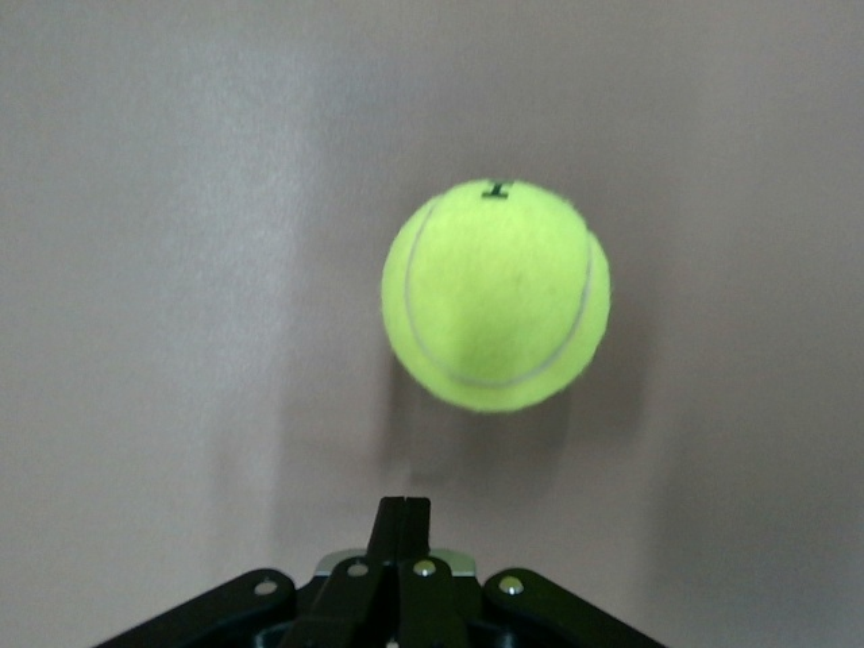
Question: Hey, how wide's the ball seen at x=496, y=294? A rough figure will do. Tell me briefly.
Answer: For the ball seen at x=496, y=294, the width is 5 centimeters.

Question: Need depth of the ball seen at x=496, y=294 from the camera. A rough figure will do. Tell me briefly.
Answer: The distance between the lens and the ball seen at x=496, y=294 is 12 centimeters.

